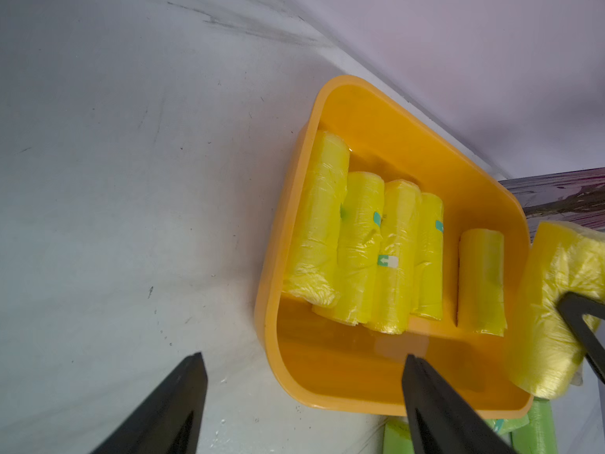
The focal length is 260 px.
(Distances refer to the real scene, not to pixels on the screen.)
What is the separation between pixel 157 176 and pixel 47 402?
0.480 feet

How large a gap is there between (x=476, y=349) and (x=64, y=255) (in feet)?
1.475

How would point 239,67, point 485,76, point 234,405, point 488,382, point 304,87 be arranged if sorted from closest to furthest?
point 234,405
point 239,67
point 304,87
point 488,382
point 485,76

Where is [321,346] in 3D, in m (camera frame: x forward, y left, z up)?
(0.248, -0.018, -0.105)

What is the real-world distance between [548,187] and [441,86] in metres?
0.204

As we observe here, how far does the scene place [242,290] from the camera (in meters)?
0.225

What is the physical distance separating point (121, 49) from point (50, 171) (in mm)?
103

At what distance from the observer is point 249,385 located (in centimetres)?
21.7

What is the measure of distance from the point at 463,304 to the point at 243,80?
1.183 feet

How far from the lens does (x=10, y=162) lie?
172 mm

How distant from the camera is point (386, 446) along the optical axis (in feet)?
0.848

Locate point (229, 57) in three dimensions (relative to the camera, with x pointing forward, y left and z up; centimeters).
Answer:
(25.2, 6.8, 15.1)

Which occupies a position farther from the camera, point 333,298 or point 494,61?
point 494,61

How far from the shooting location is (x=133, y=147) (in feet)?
0.669

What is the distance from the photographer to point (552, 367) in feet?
0.774

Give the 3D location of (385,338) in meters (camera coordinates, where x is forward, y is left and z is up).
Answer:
(0.286, -0.092, -0.114)

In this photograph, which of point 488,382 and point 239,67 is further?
point 488,382

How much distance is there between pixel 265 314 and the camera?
162 millimetres

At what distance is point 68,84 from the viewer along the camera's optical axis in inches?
7.53

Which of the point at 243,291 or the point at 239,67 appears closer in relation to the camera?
the point at 243,291

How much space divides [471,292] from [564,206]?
0.175 meters

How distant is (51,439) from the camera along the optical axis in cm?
16.2

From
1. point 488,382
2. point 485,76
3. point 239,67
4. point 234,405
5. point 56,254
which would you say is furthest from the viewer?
point 485,76
